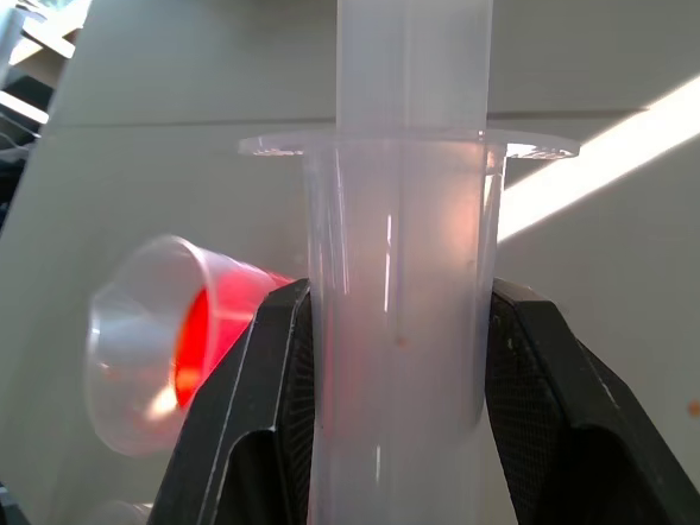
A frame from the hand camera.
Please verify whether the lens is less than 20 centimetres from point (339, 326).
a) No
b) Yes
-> b)
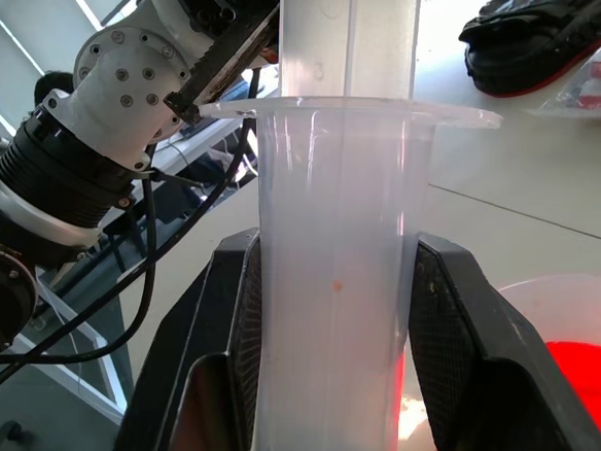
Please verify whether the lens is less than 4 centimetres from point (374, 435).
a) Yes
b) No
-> b)
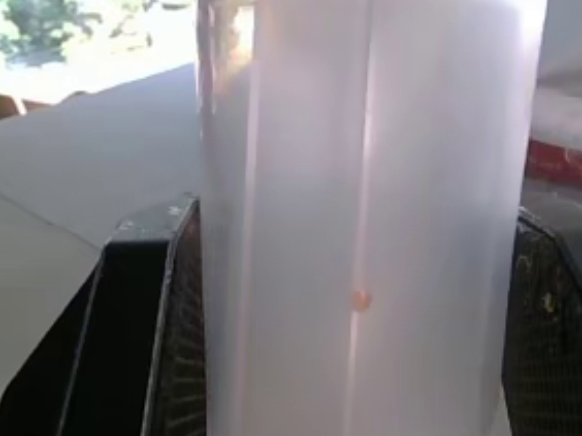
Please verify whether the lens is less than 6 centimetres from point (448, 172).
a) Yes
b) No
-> b)
